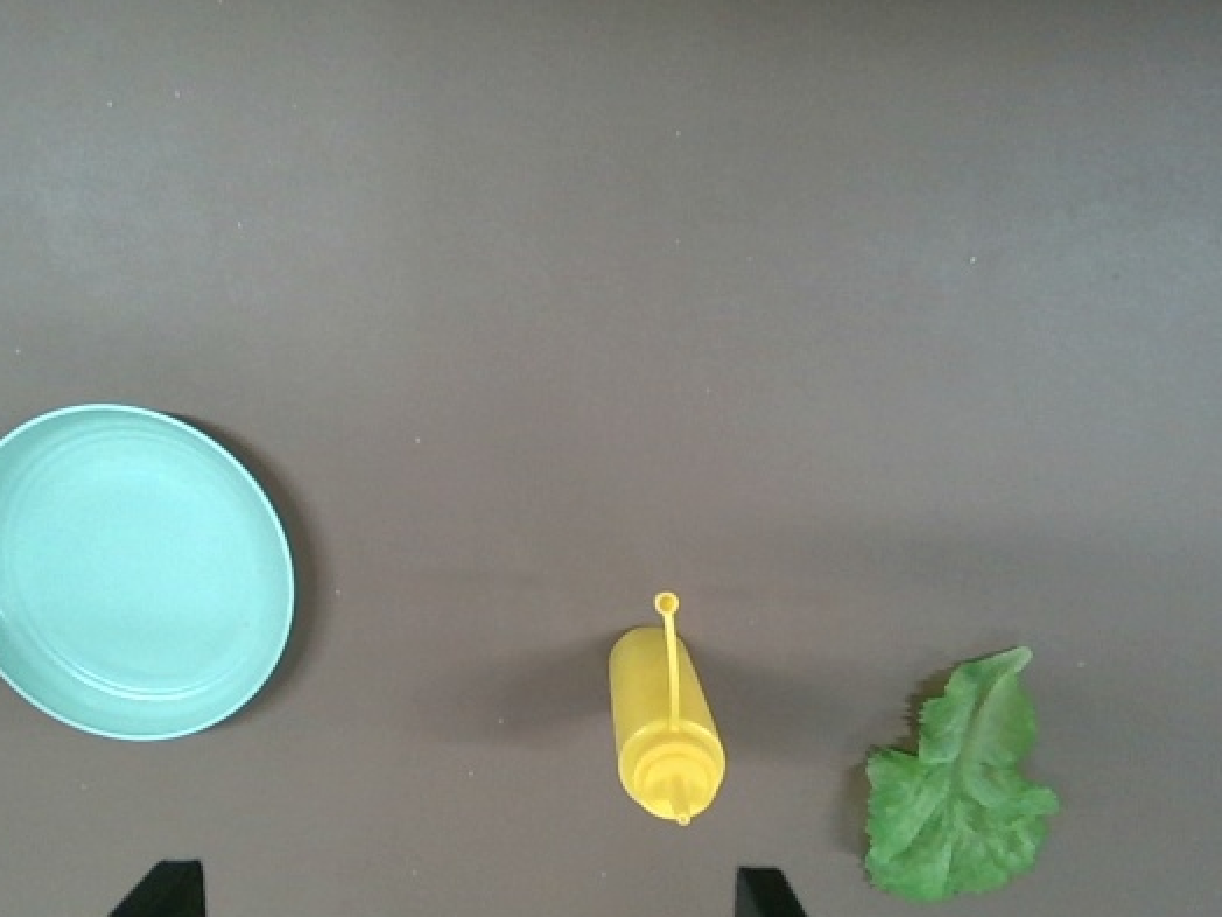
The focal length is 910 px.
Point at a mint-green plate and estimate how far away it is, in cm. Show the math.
Position in the image: (120, 554)
Edge pixels: (122, 407), (122, 738)
Apparent span = 738 − 407 = 331 px
Physical span ≈ 19.7 cm
Depth = focal length × physical span ÷ apparent span = 910 × 19.7 ÷ 331 = 54.2 cm
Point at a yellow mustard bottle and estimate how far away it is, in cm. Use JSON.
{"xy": [668, 747], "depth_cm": 39.1}
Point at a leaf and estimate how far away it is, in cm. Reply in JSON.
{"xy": [954, 810], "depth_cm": 54.5}
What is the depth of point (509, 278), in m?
0.49
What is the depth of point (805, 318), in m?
0.49
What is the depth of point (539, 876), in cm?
57.6
